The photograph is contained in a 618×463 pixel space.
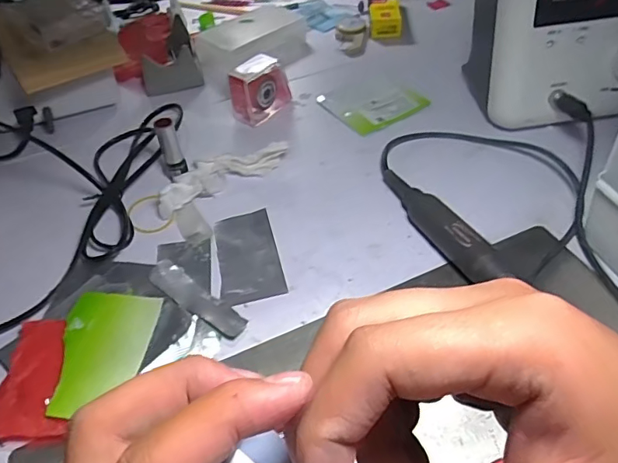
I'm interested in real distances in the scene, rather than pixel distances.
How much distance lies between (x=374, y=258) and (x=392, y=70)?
27.1 cm

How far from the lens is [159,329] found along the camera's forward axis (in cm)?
34.3

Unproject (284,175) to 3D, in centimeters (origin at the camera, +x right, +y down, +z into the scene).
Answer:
(-2.2, -5.0, 45.2)

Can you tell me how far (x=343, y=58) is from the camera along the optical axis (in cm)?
58.6

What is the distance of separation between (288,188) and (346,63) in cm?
21.6

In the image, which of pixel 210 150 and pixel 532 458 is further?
pixel 210 150

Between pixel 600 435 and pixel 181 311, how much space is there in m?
0.279

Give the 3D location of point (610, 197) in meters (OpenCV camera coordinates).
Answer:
(0.196, -0.022, 0.328)

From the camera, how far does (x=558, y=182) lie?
16.04 inches

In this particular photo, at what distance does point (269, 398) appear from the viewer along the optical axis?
138mm

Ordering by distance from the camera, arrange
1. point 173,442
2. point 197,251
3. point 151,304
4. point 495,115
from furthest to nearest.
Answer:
point 495,115 → point 197,251 → point 151,304 → point 173,442

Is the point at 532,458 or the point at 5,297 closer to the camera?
the point at 532,458

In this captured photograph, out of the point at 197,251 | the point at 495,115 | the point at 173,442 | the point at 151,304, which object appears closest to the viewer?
the point at 173,442

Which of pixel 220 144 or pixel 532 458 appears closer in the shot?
pixel 532 458

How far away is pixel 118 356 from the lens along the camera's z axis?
1.085 ft

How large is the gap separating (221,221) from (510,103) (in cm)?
27.5

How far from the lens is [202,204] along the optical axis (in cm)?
43.1

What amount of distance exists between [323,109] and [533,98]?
0.644ft

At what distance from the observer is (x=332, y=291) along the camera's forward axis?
0.366m

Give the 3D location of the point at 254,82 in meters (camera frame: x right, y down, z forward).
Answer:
(-0.052, -0.142, 0.481)

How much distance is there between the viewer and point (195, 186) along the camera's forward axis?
0.428 meters

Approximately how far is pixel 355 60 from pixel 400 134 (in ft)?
0.506

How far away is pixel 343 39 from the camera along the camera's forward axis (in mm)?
610
